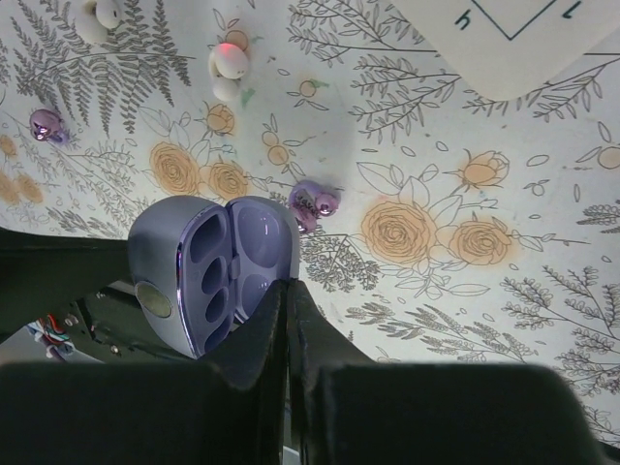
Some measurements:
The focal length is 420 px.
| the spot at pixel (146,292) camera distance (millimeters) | 137 |
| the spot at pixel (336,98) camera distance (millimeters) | 202 |
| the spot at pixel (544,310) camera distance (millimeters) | 218 |
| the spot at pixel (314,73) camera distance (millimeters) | 199 |
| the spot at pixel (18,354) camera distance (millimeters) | 567 |
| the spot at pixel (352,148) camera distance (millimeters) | 212 |
